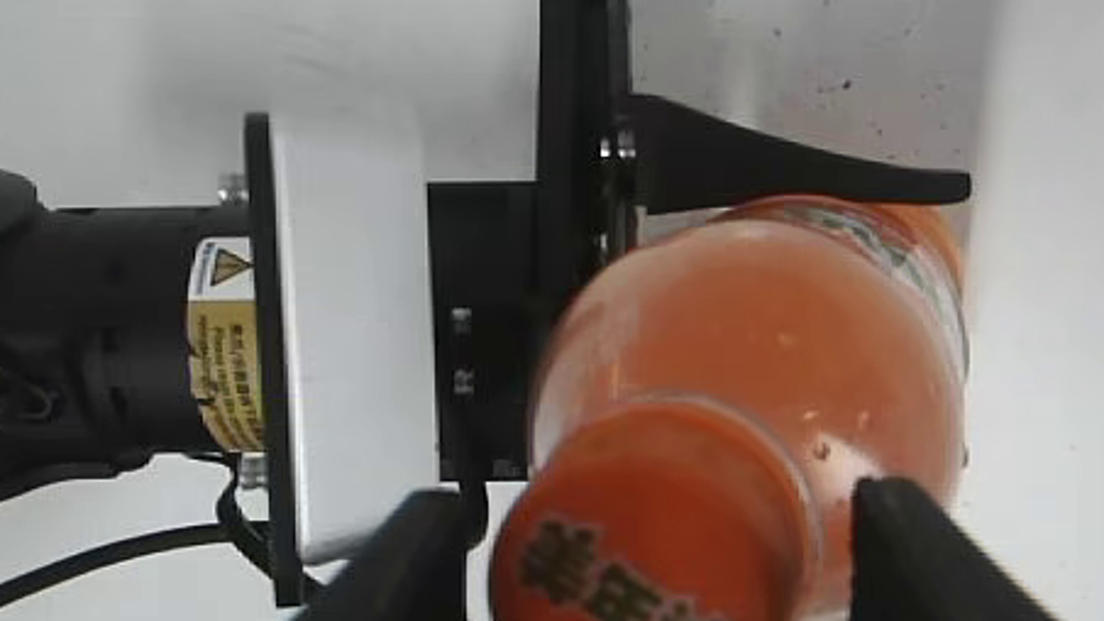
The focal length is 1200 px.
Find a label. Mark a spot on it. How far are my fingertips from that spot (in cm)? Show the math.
Where the fingertips would meet: at (661, 569), depth ≈ 12.1 cm
Label: at (223, 341), depth ≈ 22.7 cm
Ahead = object depth - fingertip depth = 22.7 - 12.1 = 10.6 cm
Right of the fingertips ≈ -8.3 cm
Down from the fingertips ≈ -2.1 cm
Total distance = √(ahead² + right² + down²) = √(10.6² + (-8.3)² + (-2.1)²) = 13.6 cm
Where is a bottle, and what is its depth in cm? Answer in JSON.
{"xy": [768, 358], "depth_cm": 12.9}
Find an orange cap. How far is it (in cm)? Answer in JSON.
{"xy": [653, 553], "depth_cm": 10.4}
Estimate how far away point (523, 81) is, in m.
0.35
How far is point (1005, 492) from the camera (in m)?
0.34
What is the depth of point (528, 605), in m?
0.11
